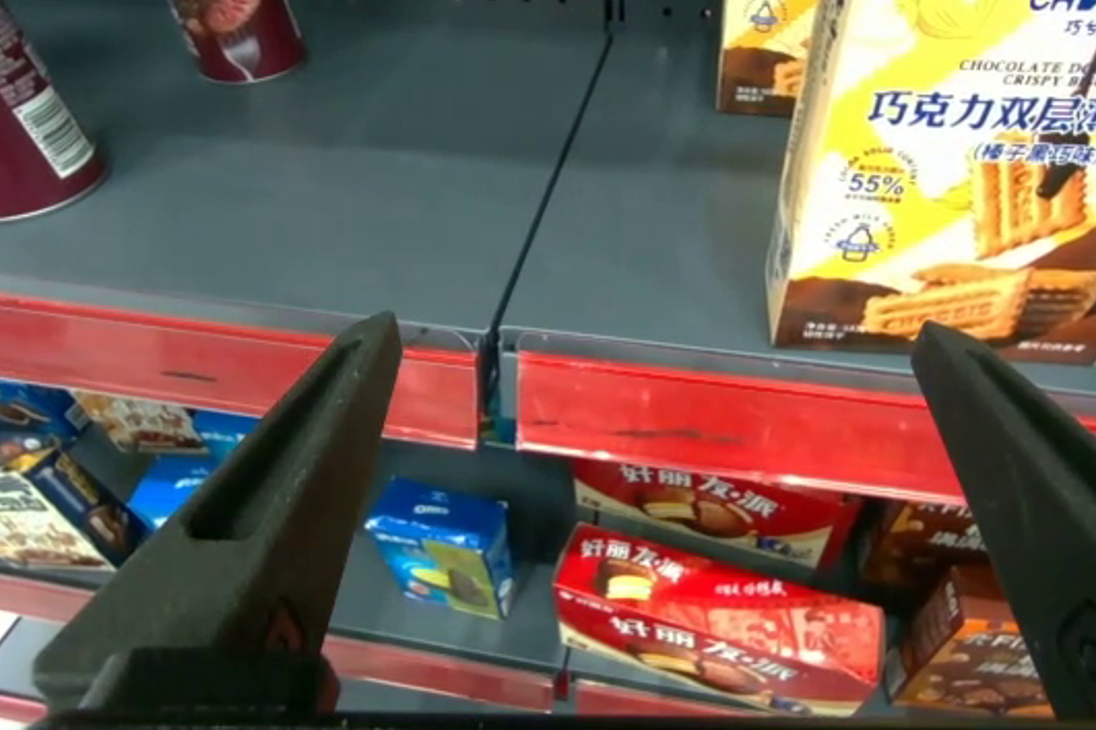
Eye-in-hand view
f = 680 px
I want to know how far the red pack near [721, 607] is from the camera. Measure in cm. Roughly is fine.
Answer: It's about 50 cm away.
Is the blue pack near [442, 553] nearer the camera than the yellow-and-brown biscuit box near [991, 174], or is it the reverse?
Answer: The yellow-and-brown biscuit box is nearer the lens.
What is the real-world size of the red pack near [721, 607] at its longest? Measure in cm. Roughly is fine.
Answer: Around 24 cm long.
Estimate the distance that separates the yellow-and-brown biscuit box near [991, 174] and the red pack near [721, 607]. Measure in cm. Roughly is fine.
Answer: Looks like 39 cm.
